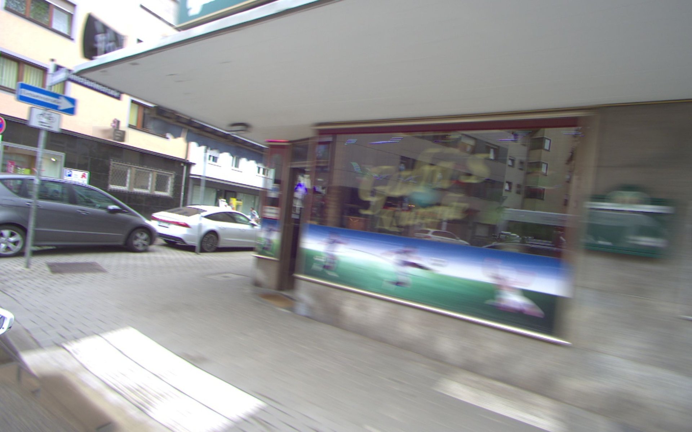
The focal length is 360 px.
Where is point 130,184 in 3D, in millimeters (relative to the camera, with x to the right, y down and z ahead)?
(-11922, -2192, 19526)

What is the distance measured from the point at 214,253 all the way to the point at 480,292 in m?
9.38

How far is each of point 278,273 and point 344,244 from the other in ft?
6.95

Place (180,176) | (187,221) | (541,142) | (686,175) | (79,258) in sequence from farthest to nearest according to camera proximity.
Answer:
(180,176) > (187,221) > (79,258) > (541,142) > (686,175)

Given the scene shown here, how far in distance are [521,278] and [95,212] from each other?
8.75 metres

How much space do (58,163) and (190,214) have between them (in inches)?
411

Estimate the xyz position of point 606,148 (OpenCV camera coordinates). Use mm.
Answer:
(2192, -627, 3010)

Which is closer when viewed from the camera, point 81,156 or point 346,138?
point 346,138

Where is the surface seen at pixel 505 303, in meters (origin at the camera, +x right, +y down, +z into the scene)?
(1.50, 0.71, 3.37)

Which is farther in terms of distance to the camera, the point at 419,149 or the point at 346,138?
the point at 419,149

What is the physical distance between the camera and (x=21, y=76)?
14.9m

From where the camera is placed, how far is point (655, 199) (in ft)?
9.25

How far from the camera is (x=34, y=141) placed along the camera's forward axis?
15.4 metres

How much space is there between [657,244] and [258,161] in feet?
25.1

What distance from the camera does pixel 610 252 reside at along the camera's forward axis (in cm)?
292

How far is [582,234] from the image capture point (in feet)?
9.99

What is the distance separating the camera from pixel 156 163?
68.2ft

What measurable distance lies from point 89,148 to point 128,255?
40.0 ft

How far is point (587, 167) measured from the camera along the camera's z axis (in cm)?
304

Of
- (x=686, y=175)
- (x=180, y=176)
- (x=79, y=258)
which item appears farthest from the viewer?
(x=180, y=176)

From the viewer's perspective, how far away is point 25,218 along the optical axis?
692cm

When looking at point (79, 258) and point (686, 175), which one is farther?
point (79, 258)

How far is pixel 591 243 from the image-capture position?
3017 mm
